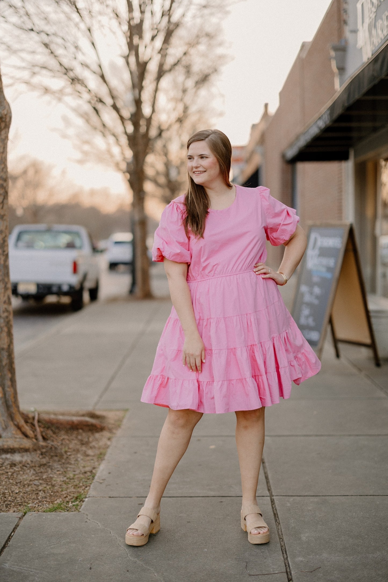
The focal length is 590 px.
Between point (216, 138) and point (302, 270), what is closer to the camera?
point (216, 138)

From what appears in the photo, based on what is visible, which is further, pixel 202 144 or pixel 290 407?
pixel 290 407

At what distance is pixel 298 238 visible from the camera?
2902mm

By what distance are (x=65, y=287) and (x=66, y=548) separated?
369 inches

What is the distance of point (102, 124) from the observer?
1323 centimetres

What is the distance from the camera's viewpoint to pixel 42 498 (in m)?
3.20

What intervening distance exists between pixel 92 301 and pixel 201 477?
11242 millimetres

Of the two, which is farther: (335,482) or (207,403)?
(335,482)

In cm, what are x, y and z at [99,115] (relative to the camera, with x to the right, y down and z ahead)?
(-204, -381, 1278)

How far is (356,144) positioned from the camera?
7770mm

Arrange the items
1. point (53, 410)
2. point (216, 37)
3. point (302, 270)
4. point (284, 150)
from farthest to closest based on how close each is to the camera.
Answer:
1. point (284, 150)
2. point (216, 37)
3. point (302, 270)
4. point (53, 410)

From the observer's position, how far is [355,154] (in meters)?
7.93

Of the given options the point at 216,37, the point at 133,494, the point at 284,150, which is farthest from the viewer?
the point at 284,150

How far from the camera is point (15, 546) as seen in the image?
2.69 metres

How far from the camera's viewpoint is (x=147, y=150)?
13.8m

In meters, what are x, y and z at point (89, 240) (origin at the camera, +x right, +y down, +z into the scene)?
(-2.48, -1.21, 13.98)

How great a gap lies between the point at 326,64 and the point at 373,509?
6.76 m

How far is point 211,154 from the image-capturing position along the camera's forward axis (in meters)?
2.66

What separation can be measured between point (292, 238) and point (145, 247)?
1136 cm

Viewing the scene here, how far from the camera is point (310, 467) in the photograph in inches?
140

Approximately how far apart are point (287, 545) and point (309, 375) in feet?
2.53

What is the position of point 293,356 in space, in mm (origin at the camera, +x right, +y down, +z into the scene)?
(466, 307, 2764)

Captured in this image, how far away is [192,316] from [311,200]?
11959mm
